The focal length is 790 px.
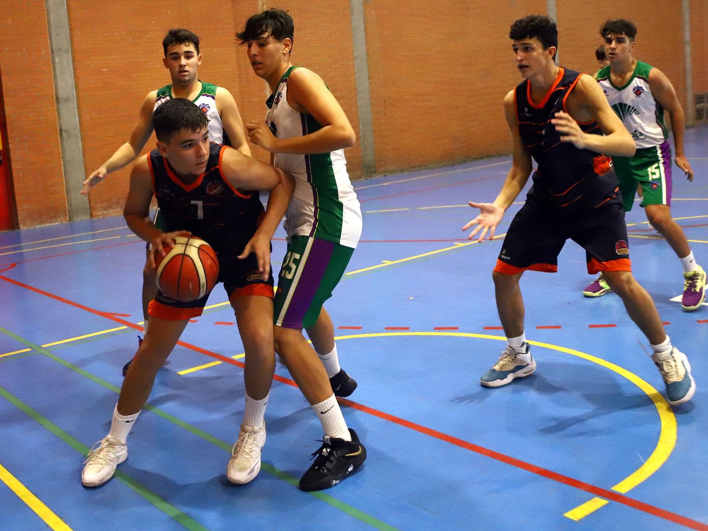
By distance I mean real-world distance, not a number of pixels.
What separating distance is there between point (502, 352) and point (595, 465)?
58.4 inches

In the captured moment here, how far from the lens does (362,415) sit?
417 centimetres

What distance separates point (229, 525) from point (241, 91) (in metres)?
12.2

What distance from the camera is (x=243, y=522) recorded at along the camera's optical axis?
3150mm

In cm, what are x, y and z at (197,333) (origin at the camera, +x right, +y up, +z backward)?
(-117, -51, -592)

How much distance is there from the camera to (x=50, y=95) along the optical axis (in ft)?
41.2

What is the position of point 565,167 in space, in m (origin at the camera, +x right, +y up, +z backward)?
(1.09, 0.51, -4.09)

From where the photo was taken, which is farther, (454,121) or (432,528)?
(454,121)

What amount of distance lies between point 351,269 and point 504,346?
9.49 feet

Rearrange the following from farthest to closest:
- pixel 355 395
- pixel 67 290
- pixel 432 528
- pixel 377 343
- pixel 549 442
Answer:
pixel 67 290, pixel 377 343, pixel 355 395, pixel 549 442, pixel 432 528

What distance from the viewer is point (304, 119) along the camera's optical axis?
3.54 m

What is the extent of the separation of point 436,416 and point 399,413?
21 centimetres

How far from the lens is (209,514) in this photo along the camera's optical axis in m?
3.24

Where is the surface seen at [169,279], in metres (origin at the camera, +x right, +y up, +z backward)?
(-0.79, -0.06, -3.39)

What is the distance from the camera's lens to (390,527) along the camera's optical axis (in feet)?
9.87

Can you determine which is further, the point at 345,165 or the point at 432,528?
the point at 345,165

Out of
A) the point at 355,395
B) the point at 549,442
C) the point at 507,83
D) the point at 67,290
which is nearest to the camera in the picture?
the point at 549,442

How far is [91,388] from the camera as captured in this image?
16.1ft

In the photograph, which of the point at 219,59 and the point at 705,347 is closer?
the point at 705,347

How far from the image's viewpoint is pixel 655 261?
7288 millimetres

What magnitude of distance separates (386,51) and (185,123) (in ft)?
46.0

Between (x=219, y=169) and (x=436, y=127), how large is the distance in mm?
14696

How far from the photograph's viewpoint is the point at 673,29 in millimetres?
22919
